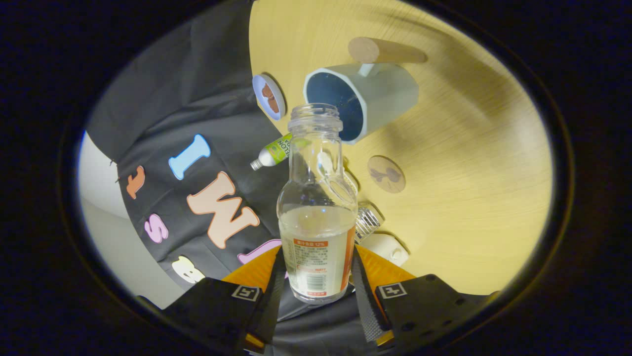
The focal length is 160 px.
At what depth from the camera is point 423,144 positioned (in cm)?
18.5

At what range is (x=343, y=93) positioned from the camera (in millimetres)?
157

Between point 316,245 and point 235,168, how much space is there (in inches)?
29.15

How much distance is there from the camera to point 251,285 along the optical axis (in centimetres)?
7.5

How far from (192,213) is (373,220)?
84.1cm

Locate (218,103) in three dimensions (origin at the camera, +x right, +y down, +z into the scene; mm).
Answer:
(-571, -519, 655)

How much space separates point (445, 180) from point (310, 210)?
0.679 ft

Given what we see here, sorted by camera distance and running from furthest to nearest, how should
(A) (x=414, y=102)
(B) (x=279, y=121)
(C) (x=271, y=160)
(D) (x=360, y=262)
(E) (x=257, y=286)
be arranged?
(B) (x=279, y=121) → (C) (x=271, y=160) → (A) (x=414, y=102) → (D) (x=360, y=262) → (E) (x=257, y=286)

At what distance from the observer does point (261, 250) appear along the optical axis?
2.302 feet

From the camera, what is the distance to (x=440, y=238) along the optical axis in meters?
0.244

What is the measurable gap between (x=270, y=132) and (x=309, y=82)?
0.678 meters

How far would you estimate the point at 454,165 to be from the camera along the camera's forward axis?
15.9 cm

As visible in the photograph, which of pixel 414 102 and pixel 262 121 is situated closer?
pixel 414 102

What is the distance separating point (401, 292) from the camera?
5.9 centimetres

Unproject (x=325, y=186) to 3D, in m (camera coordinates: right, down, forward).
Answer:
(0.003, 0.002, 0.101)

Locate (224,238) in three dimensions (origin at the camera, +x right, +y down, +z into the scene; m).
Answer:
(-0.484, 0.307, 0.665)

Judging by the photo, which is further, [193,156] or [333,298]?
[193,156]

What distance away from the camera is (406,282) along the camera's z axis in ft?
0.220

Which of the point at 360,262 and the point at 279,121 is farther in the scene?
the point at 279,121

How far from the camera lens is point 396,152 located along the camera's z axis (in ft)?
0.776

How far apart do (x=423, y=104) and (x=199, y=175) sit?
0.904 metres

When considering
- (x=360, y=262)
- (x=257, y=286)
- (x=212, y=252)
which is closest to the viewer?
(x=257, y=286)

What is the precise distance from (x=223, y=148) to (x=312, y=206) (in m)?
0.793
